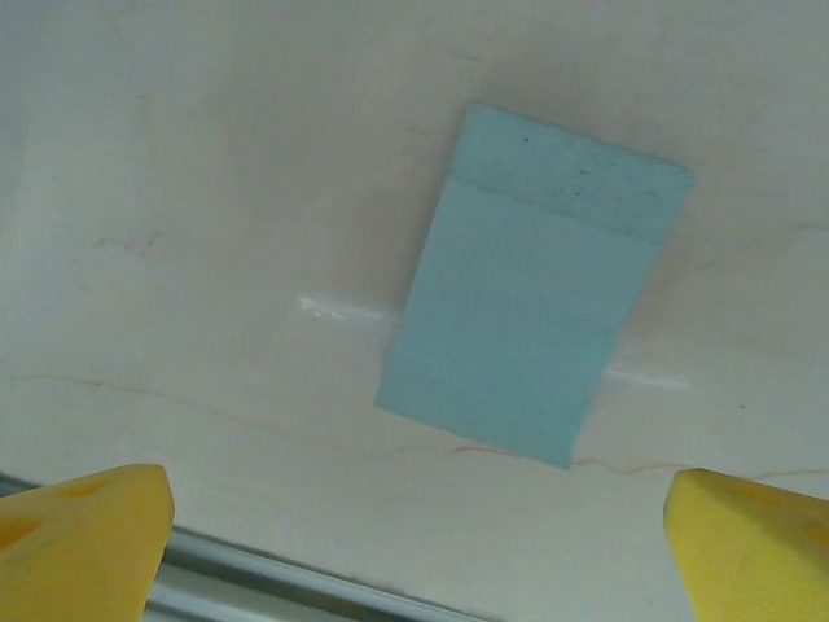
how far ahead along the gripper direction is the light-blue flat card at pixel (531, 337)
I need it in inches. 1.7 inches
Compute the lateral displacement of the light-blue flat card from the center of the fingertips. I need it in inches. Right 1.1 inches
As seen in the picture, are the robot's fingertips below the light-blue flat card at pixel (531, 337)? Yes
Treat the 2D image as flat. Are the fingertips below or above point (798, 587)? Above
